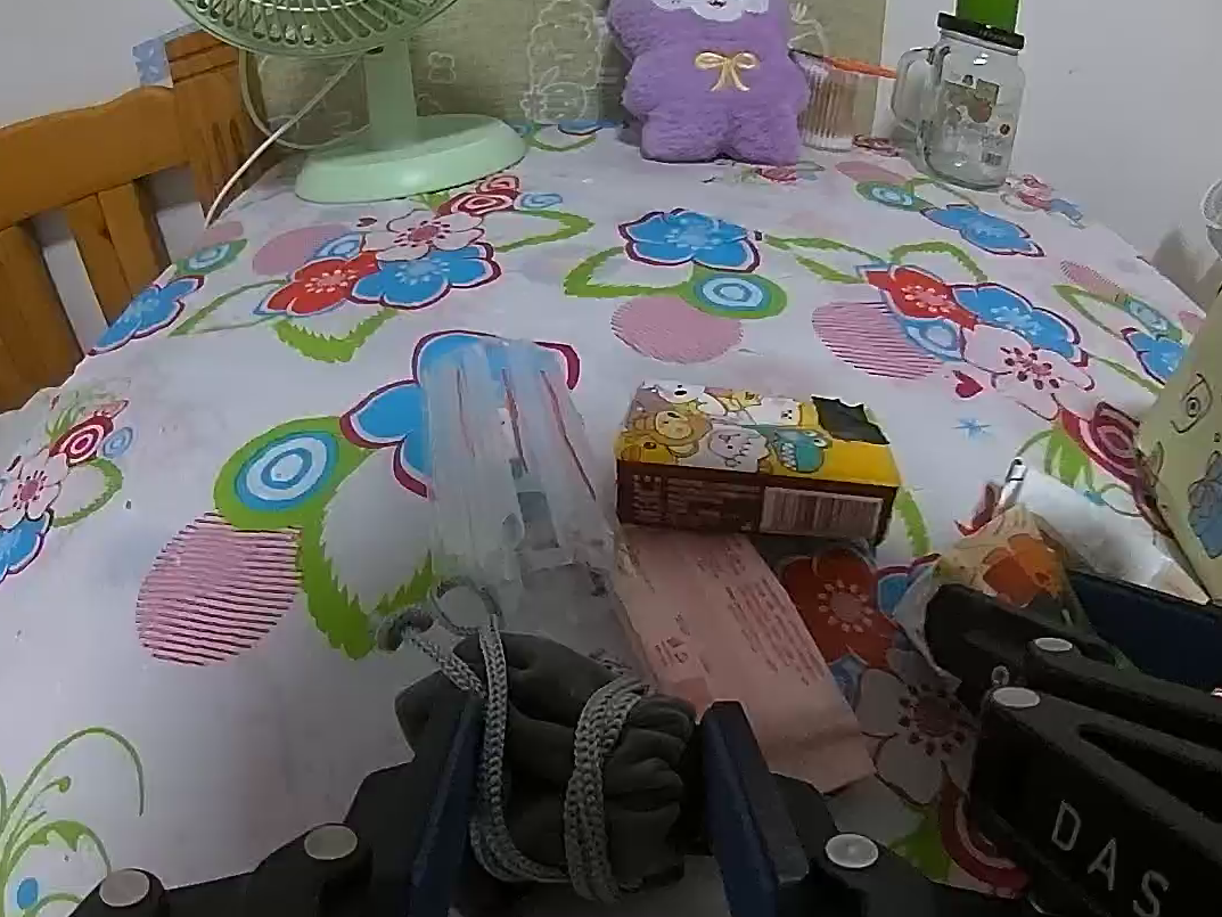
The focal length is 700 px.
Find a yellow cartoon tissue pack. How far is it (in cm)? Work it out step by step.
Location: (713, 459)
Opposite edges: (616, 450), (898, 475)
Apparent size = √((898 - 616)² + (475 - 450)²) = 283 px
Physical size ≈ 7.3 cm
Depth = focal length × physical size / apparent size = 700 × 7.3 / 283 = 18.1 cm
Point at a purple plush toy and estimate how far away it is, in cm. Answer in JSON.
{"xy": [713, 79], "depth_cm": 40.9}
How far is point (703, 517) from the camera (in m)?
0.180
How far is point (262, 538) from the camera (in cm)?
20.1
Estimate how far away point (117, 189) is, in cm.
50.1
